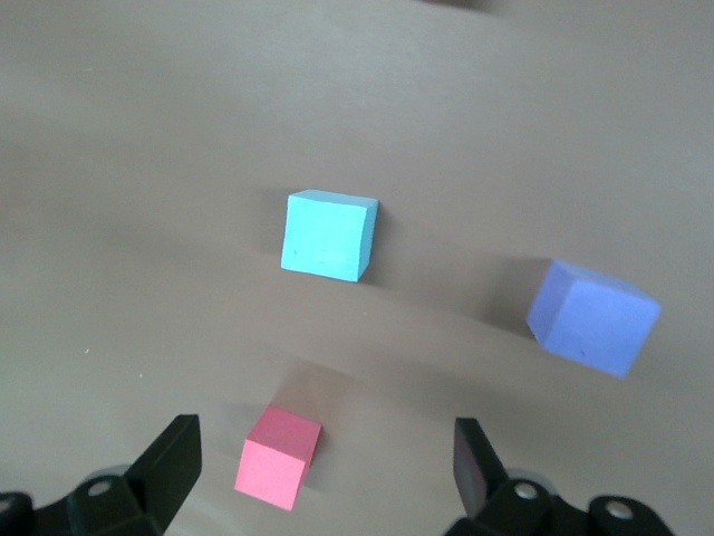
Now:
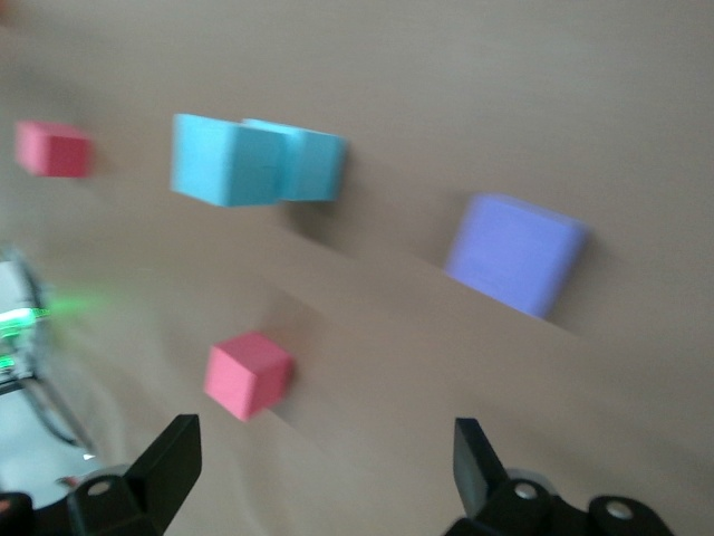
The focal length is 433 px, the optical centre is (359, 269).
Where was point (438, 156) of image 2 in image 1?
[490, 224]
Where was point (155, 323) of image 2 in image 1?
[109, 412]
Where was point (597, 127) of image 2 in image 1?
[637, 204]
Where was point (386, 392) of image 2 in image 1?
[435, 443]
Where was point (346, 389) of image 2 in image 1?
[389, 447]
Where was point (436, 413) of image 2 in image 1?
hidden
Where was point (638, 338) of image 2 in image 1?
[665, 368]
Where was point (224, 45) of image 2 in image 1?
[206, 87]
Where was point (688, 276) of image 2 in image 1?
[703, 318]
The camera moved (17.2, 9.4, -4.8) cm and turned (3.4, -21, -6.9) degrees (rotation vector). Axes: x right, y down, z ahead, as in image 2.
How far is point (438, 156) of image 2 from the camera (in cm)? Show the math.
In image 1: (490, 224)
Lens distortion: small
Without the rotation = (490, 224) rotated by (-3.4, 21, 6.9) degrees = (698, 274)
Disparity in x = 698 - 438 = 260 px
Pixels from centre = 698 - 359 = 339 px
Depth = (focal length × move right - pixels from centre × move ahead) / disparity = (433 × 17.2 - 339 × (-4.8)) / 260 = (7447.6 - (-1627.2)) / 260 = 9074.8 / 260 = 34.9 cm
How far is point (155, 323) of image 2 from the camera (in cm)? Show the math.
In image 1: (109, 412)
Lens distortion: small
Without the rotation = (109, 412) rotated by (-3.4, 21, 6.9) degrees = (273, 402)
Disparity in x = 273 - 155 = 118 px
Pixels from centre = 273 - 359 = -86 px
Depth = (focal length × move right - pixels from centre × move ahead) / disparity = (433 × 17.2 - (-86) × (-4.8)) / 118 = (7447.6 - 412.8) / 118 = 7034.8 / 118 = 59.6 cm
